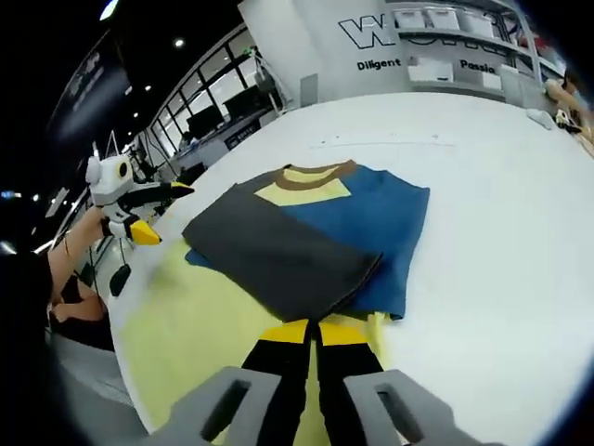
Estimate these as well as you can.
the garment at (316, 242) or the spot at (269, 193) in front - the garment at (316, 242)
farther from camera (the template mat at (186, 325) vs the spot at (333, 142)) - the spot at (333, 142)
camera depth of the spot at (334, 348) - 7.6 cm
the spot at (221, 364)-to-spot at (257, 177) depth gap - 22.6 cm
